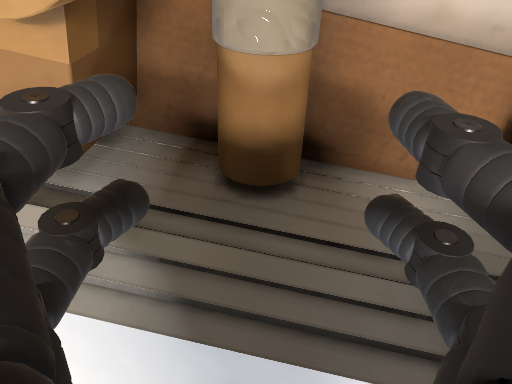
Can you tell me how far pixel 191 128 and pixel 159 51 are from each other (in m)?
0.054

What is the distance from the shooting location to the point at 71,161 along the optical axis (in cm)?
10.8

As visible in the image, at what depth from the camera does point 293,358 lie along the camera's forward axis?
159 millimetres

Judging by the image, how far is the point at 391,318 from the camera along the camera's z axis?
17.5cm

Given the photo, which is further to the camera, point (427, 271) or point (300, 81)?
point (300, 81)

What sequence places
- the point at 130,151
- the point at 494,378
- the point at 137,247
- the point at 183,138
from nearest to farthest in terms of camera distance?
1. the point at 494,378
2. the point at 137,247
3. the point at 130,151
4. the point at 183,138

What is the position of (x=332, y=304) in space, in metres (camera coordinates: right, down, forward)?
(0.032, 0.047, 0.177)

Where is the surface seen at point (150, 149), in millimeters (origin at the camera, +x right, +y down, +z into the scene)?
(-69, -28, 277)

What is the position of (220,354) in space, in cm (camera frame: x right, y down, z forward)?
(-1.4, 6.2, 16.1)

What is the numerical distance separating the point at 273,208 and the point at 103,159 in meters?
0.111

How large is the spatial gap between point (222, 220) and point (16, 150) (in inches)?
5.83

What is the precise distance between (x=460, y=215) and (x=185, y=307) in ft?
0.585

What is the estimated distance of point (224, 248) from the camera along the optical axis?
0.633 ft

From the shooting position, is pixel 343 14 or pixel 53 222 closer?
pixel 53 222

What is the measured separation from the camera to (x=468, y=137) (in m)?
0.096

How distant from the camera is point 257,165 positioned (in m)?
0.234

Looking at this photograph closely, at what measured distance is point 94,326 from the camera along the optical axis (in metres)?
0.166

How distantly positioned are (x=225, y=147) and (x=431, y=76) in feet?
0.414

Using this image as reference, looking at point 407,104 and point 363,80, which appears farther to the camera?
point 363,80

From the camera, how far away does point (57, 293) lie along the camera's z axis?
0.105 meters

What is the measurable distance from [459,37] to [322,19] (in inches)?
3.00

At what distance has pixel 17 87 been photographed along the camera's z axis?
206 mm

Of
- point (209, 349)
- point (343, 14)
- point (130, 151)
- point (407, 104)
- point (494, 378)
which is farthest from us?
point (130, 151)
